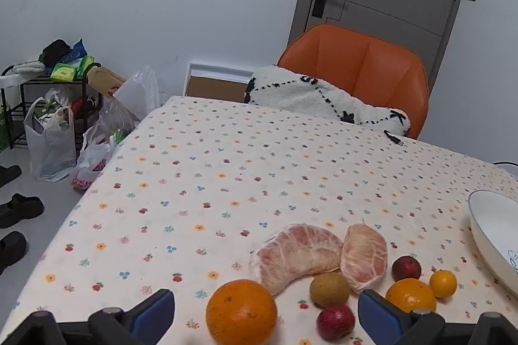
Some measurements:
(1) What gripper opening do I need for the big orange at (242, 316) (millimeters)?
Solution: Approximately 41 mm.
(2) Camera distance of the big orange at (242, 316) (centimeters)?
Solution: Around 16.6 cm.
